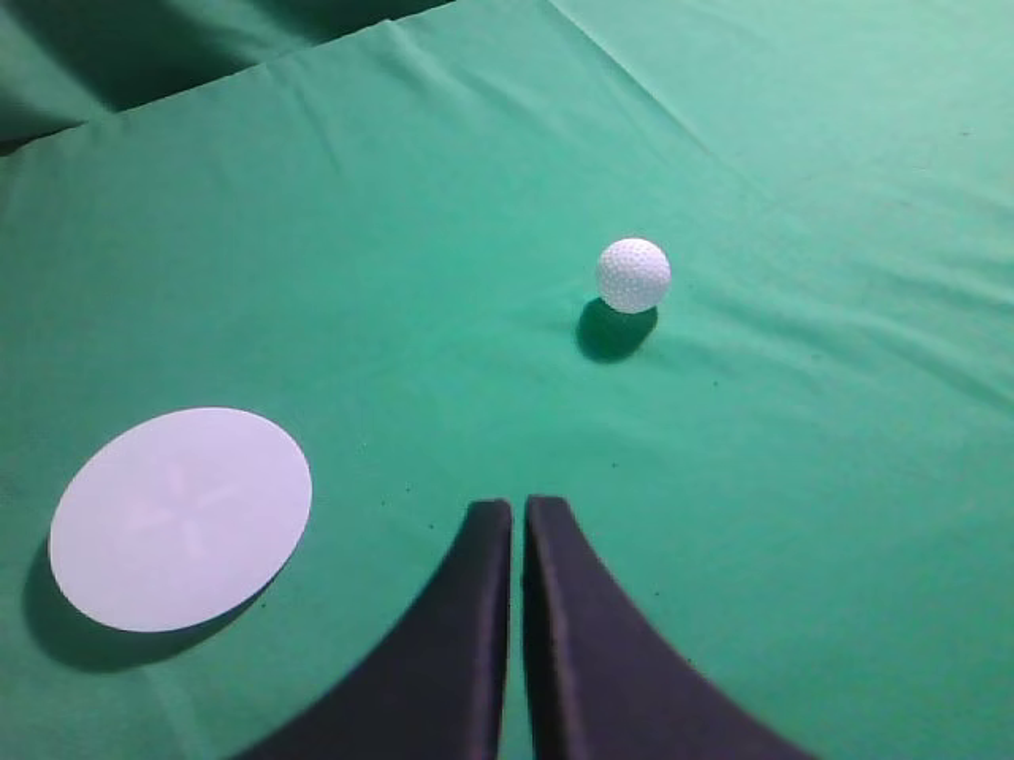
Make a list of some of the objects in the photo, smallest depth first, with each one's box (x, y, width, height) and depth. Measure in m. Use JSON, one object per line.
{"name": "white round plate", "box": [49, 408, 263, 224], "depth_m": 0.374}
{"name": "white golf ball", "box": [597, 238, 75, 76], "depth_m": 0.402}

